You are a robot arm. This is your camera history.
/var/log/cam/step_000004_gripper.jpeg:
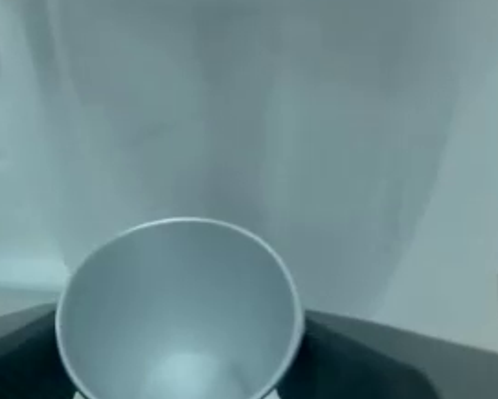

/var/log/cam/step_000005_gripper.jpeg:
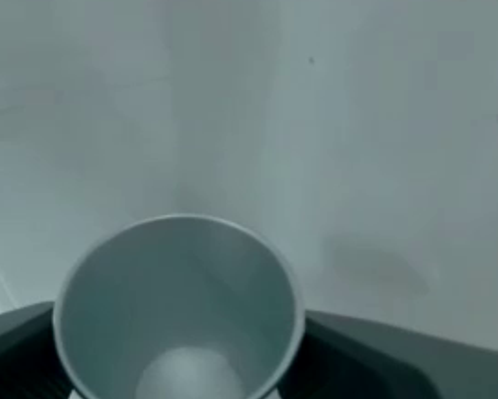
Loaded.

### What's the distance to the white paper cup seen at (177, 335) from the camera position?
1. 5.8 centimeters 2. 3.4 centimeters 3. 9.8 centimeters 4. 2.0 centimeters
3.

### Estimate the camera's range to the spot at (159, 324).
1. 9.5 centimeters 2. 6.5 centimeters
1.

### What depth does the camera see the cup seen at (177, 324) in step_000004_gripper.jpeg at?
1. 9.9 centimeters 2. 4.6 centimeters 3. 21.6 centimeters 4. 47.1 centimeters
1.

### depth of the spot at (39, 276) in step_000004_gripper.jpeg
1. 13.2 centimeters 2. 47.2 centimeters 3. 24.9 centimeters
3.

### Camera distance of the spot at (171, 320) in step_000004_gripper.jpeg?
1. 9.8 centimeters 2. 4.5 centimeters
1.

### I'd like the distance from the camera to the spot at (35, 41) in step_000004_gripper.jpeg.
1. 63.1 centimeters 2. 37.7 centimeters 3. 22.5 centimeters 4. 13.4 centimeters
4.

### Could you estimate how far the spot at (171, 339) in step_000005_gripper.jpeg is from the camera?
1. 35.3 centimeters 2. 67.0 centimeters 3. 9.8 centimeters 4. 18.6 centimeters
3.

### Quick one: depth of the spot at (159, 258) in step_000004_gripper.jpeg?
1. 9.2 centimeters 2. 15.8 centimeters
1.

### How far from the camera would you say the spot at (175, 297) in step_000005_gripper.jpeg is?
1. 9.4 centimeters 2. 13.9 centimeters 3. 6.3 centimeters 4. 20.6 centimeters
1.

